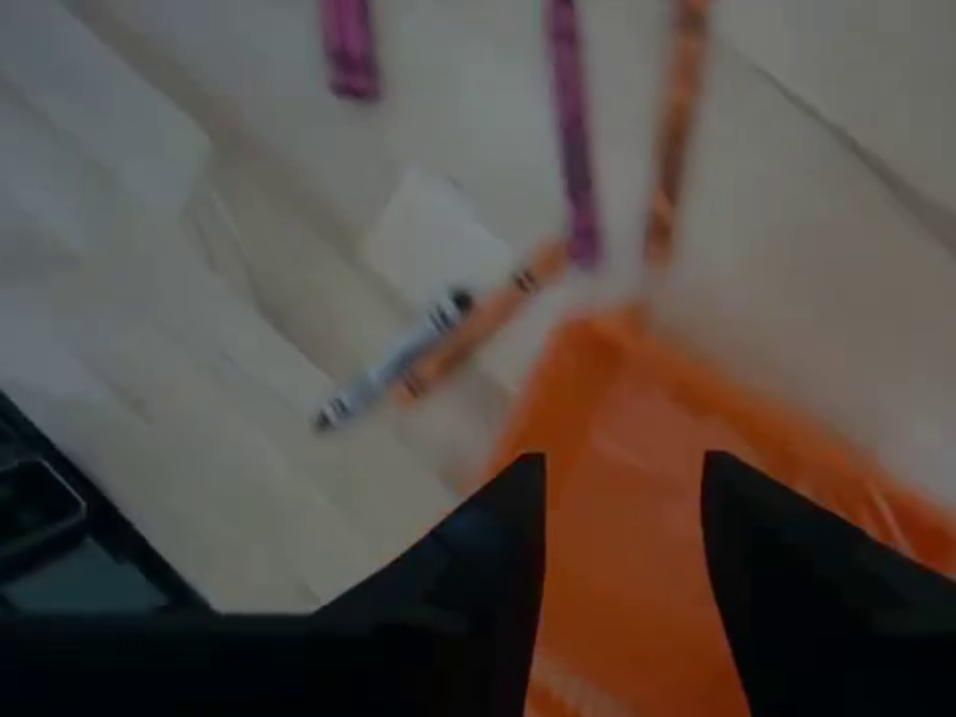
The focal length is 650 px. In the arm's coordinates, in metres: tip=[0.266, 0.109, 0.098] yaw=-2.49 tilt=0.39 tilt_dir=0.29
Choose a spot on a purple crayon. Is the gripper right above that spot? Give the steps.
Purple crayon: pixel (566, 48)
Spot straight below the gripper: (720, 349)
Gap right in the image: about -0.052 m
Gap up in the image: about 0.093 m
Image right, in the arm's axes = (cos(yaw), sin(yaw)) = (cos(-2.49), sin(-2.49)) = (-0.795, -0.606)
Image up, in the arm's axes = (-sin(yaw), cos(yaw)) = (0.606, -0.795)
Move = gap right * image right + gap up * image up = -0.052 * (-0.795, -0.606) + 0.093 * (0.606, -0.795) = (0.098, -0.042) m
Goal = tip + move = (0.266, 0.109) + (0.098, -0.042) = (0.364, 0.067) m
Length of the move = sqrt(0.098^2 + (-0.042)^2) = 0.107 m
Lined up (within 0.02 m)? 0.107 >= 0.02, so no
